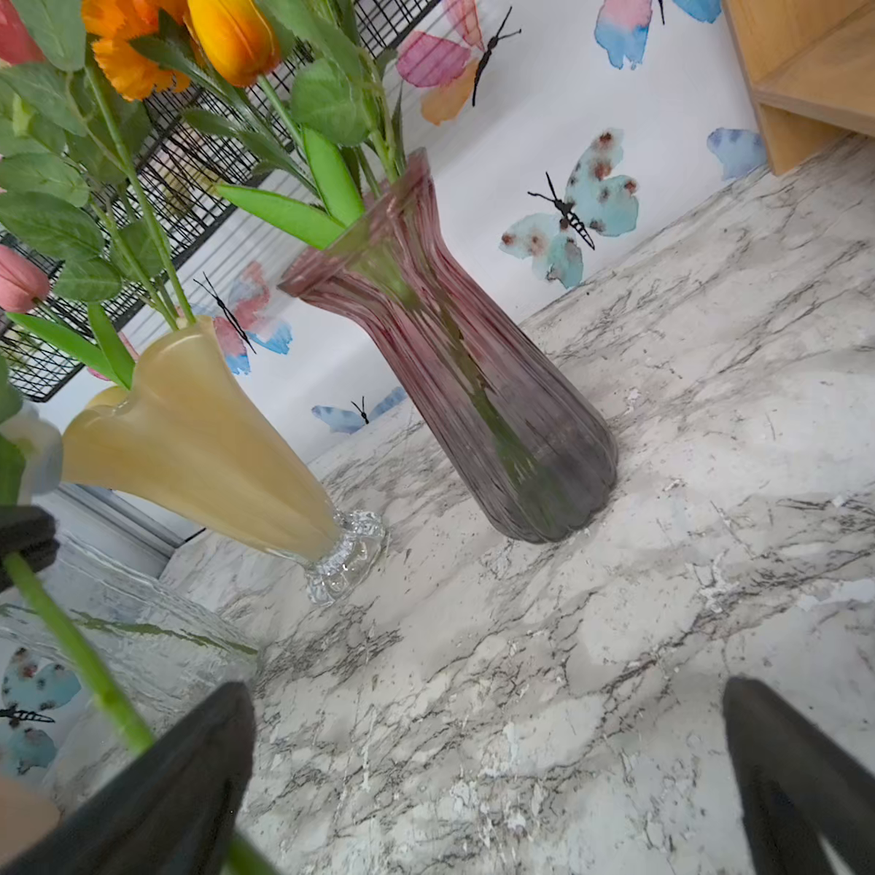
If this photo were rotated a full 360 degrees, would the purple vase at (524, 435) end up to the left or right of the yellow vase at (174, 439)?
right
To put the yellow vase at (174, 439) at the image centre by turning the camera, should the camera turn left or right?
left
